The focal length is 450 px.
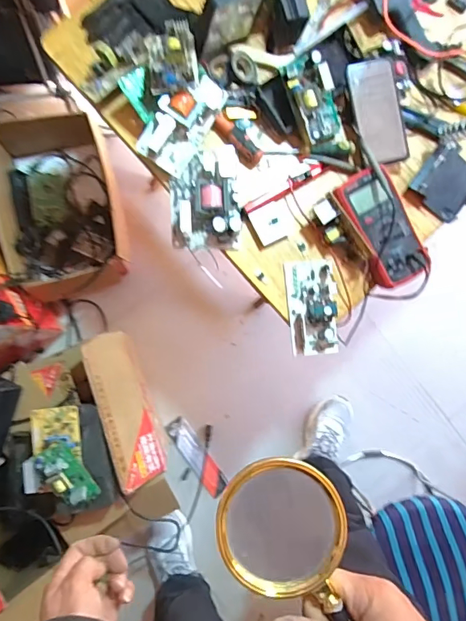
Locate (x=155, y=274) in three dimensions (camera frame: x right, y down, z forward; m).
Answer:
(-0.214, -0.100, 1.264)

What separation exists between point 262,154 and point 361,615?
0.621 meters

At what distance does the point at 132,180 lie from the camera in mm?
1194

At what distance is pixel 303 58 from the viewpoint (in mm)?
699

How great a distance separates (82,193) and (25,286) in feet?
0.986

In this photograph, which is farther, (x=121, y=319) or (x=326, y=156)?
(x=121, y=319)

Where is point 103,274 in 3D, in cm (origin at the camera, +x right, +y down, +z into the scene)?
(-30.3, -8.5, 106.9)

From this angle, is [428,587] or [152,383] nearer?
[428,587]

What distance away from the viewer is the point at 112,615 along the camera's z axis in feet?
1.557

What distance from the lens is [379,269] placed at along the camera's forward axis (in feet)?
2.311

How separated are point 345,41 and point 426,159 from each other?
23.1 centimetres

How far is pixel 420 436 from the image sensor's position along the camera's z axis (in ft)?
4.159

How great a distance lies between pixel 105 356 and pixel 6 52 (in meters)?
0.667

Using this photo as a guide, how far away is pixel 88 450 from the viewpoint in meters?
0.851

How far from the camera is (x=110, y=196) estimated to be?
1.084 m

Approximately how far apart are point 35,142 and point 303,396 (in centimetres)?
98.2

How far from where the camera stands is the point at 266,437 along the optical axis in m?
1.231

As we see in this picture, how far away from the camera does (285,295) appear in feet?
2.376

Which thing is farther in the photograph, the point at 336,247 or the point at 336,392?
the point at 336,392

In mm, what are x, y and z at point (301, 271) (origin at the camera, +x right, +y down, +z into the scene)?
(108, -62, 725)

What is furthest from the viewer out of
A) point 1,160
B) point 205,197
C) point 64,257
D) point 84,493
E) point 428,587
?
point 64,257

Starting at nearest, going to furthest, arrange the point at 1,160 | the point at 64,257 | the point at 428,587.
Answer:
the point at 428,587 → the point at 1,160 → the point at 64,257

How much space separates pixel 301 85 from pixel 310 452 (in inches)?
32.93
